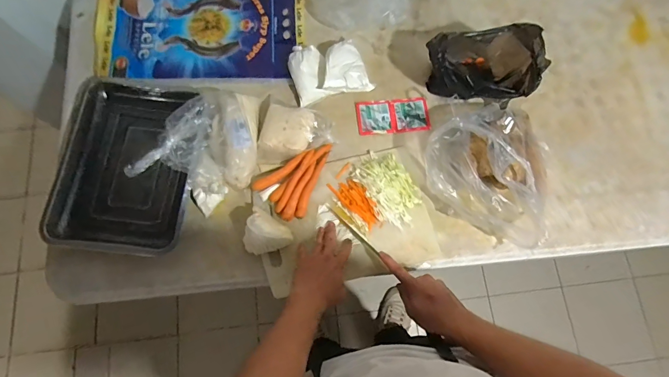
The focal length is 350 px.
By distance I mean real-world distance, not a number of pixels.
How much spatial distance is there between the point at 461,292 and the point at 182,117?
114.2cm

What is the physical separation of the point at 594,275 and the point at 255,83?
1.43m

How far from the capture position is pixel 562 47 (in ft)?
2.64

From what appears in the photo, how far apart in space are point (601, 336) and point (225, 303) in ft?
4.68

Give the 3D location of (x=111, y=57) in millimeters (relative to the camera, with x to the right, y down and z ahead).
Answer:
(-465, -273, 734)

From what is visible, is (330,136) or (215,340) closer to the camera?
(330,136)

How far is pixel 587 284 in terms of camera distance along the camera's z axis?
4.441 ft

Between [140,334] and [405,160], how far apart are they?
1212mm

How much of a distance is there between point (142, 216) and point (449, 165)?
60.6 centimetres

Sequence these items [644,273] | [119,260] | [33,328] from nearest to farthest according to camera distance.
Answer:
1. [119,260]
2. [33,328]
3. [644,273]

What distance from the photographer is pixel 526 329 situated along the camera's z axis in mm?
1326

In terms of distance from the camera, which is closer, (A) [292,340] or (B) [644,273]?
(A) [292,340]

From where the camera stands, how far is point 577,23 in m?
0.83

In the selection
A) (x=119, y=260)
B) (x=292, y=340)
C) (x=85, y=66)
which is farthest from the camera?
(x=85, y=66)

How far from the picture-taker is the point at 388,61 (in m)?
0.79

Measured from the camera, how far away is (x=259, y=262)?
686mm

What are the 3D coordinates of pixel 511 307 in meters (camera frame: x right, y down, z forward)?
(0.675, 0.454, 1.340)

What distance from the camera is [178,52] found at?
0.77m

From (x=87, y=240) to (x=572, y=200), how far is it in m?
0.95

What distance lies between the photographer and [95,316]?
4.138ft

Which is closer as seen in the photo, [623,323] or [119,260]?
[119,260]

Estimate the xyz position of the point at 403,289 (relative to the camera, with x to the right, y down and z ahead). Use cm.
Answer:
(11.9, 17.5, 61.1)

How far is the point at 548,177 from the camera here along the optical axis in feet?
2.37
